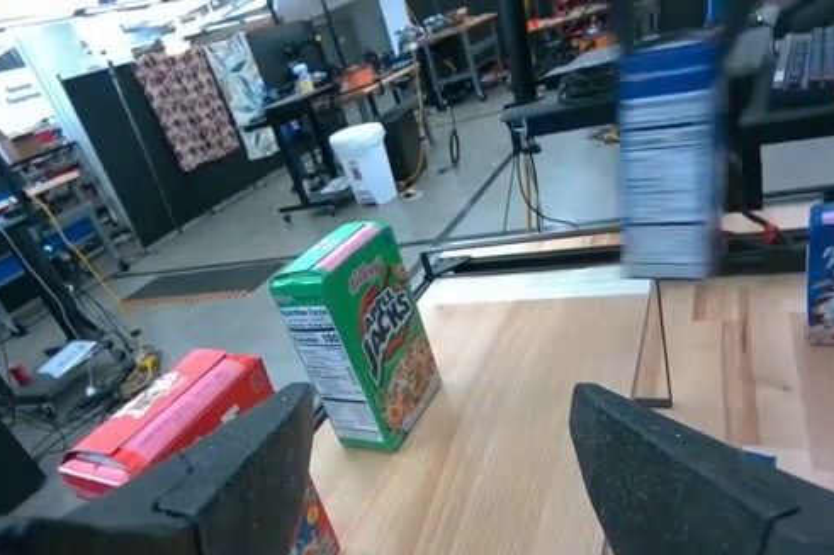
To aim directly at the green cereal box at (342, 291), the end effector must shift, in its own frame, down.
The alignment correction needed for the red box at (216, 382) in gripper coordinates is 80 millimetres left and 45 millimetres down.
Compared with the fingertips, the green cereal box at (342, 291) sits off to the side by 38 millimetres left.
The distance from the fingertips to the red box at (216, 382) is 133 millimetres.
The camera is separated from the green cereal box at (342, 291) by 295 millimetres.
